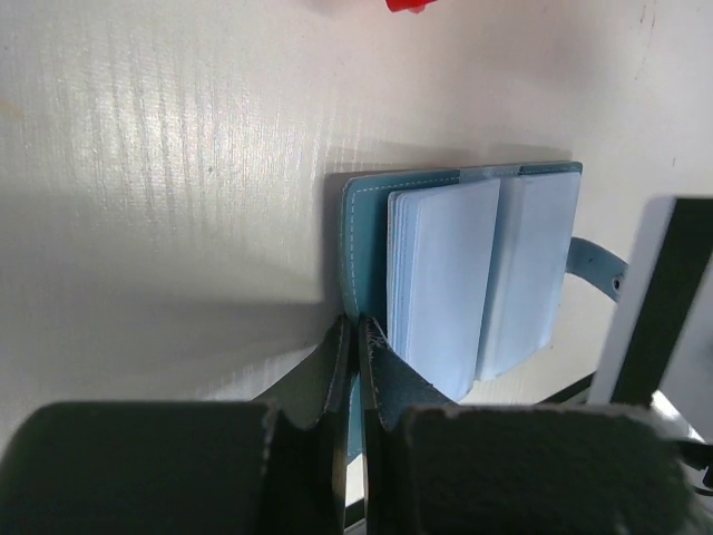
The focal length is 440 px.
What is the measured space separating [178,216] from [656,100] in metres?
0.30

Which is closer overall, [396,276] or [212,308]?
[212,308]

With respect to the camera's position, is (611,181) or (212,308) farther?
(611,181)

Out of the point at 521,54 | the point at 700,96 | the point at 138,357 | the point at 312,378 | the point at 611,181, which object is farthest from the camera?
the point at 700,96

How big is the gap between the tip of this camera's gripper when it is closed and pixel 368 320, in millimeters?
15

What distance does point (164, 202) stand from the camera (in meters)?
0.11

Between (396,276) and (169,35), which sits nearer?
(169,35)

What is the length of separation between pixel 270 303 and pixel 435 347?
2.75 inches

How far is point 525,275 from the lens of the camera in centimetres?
19.4

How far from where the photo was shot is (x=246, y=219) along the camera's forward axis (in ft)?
0.39

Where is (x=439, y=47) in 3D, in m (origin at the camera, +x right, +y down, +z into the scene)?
(0.029, -0.076, 0.144)

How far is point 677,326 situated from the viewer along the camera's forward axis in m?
0.12

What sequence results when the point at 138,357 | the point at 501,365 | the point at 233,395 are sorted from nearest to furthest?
the point at 138,357 → the point at 233,395 → the point at 501,365

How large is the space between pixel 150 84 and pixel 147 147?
0.046 ft

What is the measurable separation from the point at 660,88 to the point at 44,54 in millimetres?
316

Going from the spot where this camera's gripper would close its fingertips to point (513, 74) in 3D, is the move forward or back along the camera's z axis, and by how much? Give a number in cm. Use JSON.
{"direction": "forward", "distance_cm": 2.2}

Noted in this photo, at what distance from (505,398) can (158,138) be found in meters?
0.23

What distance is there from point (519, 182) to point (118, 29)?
0.14 meters

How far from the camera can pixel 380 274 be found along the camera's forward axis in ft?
0.49

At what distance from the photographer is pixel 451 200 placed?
0.15 meters

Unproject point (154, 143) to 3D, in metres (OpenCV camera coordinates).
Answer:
(-0.046, -0.030, 0.100)

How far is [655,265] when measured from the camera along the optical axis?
0.11 m

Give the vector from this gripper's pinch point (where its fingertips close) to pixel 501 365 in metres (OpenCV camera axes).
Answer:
(0.072, 0.025, 0.054)

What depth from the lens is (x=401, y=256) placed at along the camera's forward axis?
0.14 m

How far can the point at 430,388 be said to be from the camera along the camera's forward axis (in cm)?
8.5

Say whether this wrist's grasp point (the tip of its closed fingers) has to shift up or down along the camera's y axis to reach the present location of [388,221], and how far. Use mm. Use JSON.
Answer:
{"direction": "up", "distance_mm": 35}

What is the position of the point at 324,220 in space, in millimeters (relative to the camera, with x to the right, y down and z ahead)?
(-9, -17, 136)
